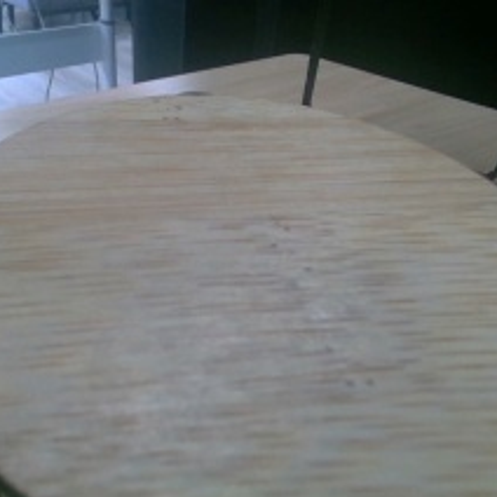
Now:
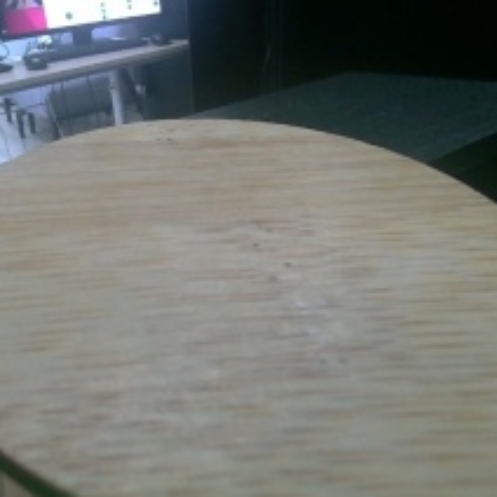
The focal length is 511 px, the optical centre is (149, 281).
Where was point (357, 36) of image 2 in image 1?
out of view
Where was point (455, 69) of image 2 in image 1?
out of view
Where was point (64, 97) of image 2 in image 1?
out of view
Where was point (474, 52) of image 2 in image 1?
out of view
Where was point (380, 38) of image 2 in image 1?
out of view
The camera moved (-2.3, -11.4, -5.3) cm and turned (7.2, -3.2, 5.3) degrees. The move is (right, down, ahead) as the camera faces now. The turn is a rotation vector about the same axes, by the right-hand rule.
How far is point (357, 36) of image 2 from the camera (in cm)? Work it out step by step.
In image 1: out of view, so can't triangulate
Depth ~ 128.4 cm
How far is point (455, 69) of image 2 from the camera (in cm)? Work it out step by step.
In image 1: out of view, so can't triangulate
Depth ~ 109.4 cm
